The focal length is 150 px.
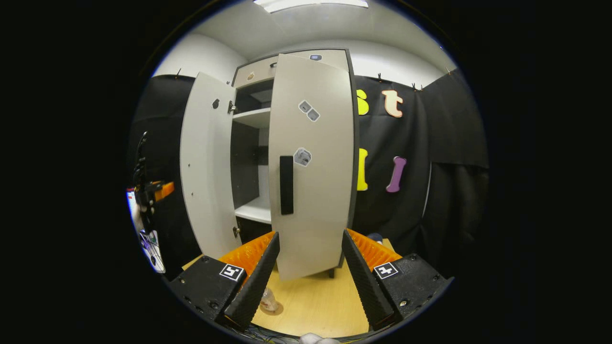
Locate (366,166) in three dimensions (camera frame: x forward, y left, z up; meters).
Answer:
(0.883, -0.395, 0.126)

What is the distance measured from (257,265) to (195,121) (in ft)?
1.761

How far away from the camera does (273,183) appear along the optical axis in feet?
1.181

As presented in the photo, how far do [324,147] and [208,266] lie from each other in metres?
0.392

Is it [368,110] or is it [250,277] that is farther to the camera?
[368,110]

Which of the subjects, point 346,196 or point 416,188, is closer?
point 346,196

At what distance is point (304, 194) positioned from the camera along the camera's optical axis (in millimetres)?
397

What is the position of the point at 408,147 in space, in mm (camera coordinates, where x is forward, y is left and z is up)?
(789, -717, 289)

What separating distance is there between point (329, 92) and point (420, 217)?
1.159 meters

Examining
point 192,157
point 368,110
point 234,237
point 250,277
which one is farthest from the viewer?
point 368,110

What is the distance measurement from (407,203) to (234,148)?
1.176 m

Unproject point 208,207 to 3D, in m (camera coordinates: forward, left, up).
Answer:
(0.452, 0.380, -0.106)

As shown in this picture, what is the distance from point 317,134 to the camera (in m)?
0.378

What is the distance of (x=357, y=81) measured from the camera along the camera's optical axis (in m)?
0.744

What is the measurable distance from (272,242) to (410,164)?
41.41 inches

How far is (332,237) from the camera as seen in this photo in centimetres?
45.1

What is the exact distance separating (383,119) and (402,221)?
877 millimetres

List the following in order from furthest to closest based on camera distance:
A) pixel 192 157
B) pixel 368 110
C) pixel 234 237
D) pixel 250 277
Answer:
pixel 368 110
pixel 234 237
pixel 192 157
pixel 250 277

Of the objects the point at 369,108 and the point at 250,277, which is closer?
the point at 250,277

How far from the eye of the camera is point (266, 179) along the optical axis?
843 millimetres

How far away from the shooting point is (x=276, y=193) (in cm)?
36.6

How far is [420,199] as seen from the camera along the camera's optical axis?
821mm

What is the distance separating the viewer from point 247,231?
26.86 inches
